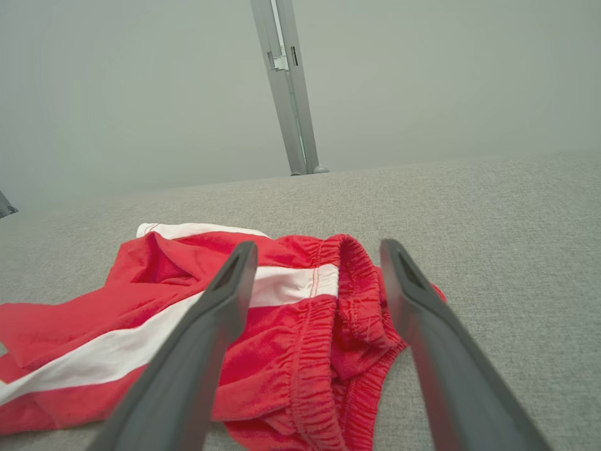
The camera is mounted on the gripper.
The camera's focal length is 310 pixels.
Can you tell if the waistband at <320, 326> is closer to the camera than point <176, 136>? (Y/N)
Y
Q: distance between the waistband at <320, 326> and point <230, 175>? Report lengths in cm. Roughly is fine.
69 centimeters
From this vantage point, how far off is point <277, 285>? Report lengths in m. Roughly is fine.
0.19 meters
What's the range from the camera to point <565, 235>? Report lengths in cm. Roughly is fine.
24 centimeters
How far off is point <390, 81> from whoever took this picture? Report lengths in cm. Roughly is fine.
62 centimeters
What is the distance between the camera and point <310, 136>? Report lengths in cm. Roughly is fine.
71 centimeters
